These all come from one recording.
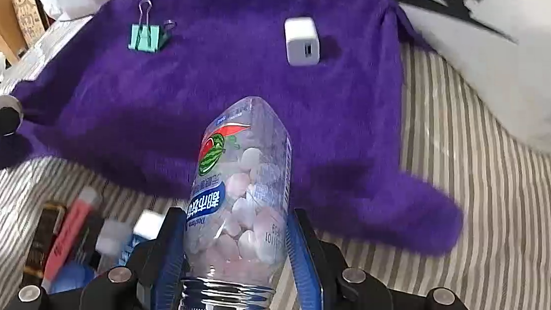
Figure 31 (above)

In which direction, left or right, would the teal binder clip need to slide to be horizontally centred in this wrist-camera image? right
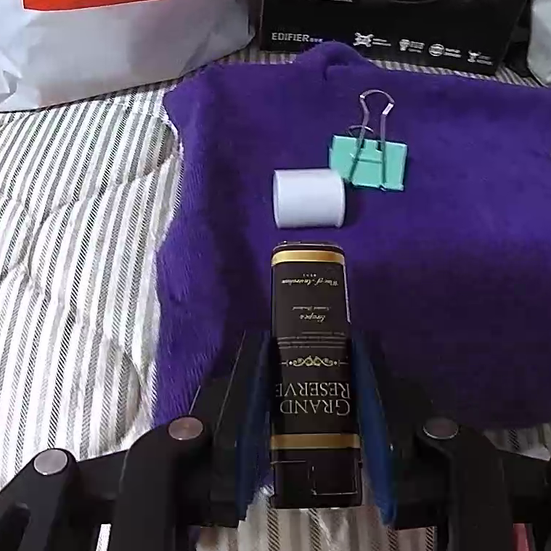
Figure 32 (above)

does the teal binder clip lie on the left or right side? right
